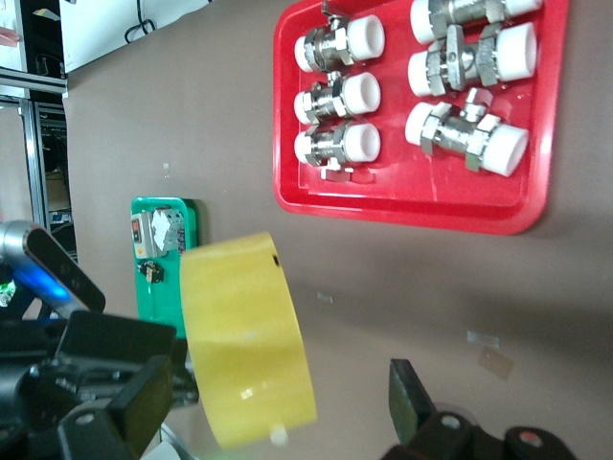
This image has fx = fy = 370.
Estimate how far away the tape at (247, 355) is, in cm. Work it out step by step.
True span ~ 9.3 cm
Opposite edges: (220, 243), (268, 437)
Apparent span = sqrt((268 - 220)**2 + (437 - 243)**2) = 200 px
Distance = focal length * true span / apparent span = 370 * 9.3 / 200 = 17.2 cm
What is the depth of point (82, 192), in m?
1.164
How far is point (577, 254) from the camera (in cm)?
31.2
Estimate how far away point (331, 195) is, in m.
0.482
